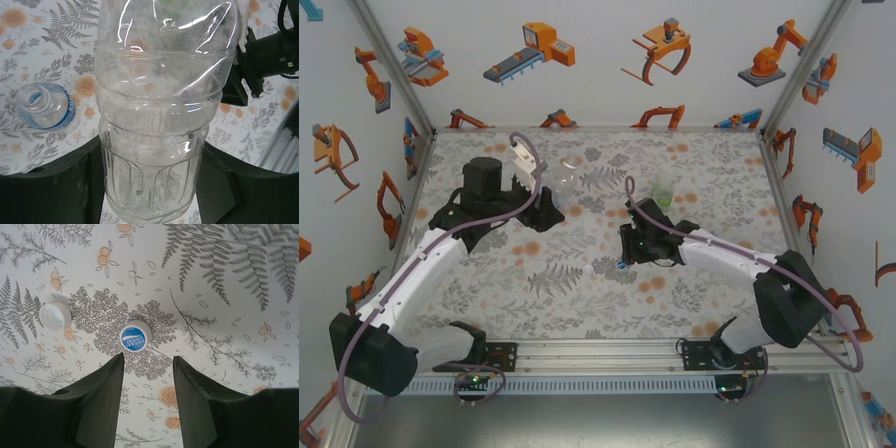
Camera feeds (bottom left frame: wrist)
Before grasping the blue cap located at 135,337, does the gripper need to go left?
Yep
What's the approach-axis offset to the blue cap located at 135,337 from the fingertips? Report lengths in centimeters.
3.2 centimeters from the fingertips.
